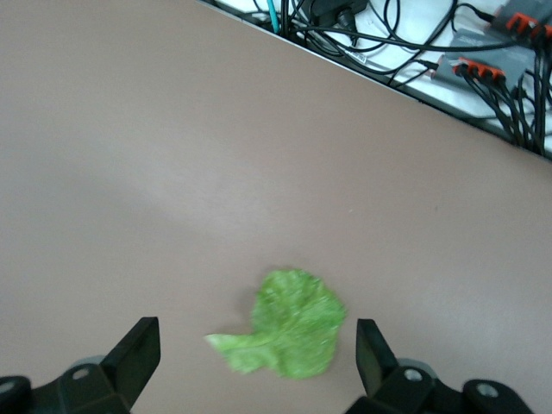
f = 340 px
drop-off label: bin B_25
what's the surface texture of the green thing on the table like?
It looks crinkled, with pale veins running through it.
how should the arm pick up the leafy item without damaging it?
Gently, with a light grip
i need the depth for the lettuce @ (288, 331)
Approx. 40.8cm.
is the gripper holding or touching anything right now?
No, it's empty
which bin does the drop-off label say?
B_25
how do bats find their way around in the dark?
Many bats use echolocation, making calls and listening for the echoes.
